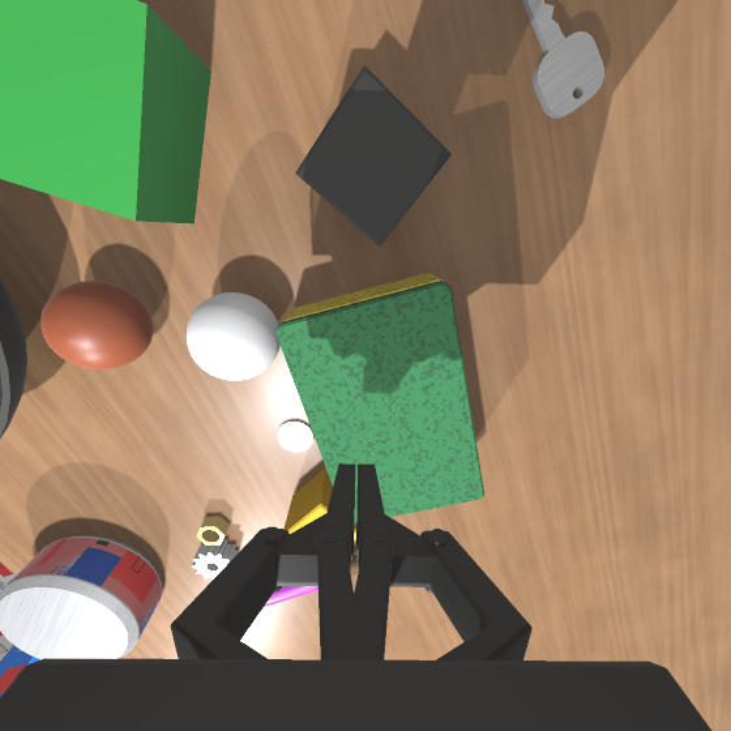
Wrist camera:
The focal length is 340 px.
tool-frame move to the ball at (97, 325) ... Left: 10.4 cm, up: 4.7 cm and forward: 3.4 cm
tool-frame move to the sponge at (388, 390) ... Right: 1.4 cm, up: 1.7 cm and forward: 3.6 cm
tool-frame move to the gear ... Left: 9.5 cm, down: 11.4 cm and forward: 6.6 cm
